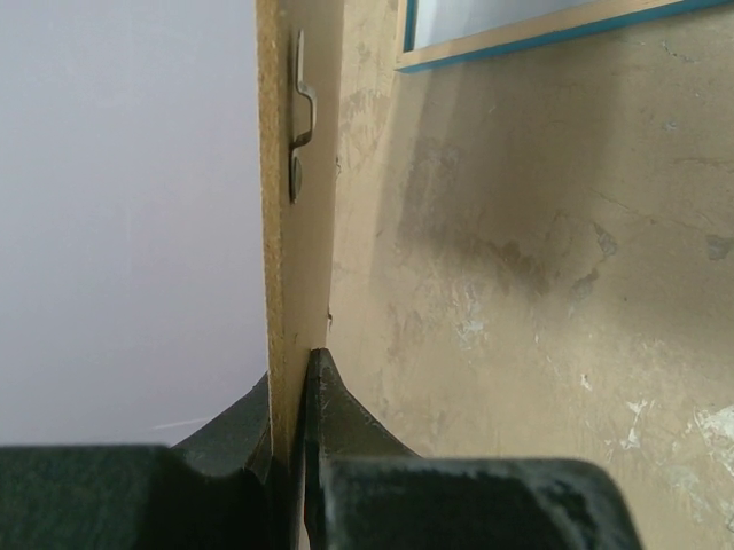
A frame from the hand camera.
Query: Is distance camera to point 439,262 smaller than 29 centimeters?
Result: no
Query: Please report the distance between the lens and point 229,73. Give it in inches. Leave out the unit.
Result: 25.4
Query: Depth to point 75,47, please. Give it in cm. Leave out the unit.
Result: 53.9
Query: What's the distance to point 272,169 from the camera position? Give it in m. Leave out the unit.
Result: 0.074
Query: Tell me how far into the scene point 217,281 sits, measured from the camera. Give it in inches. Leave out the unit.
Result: 27.9
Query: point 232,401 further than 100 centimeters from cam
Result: no
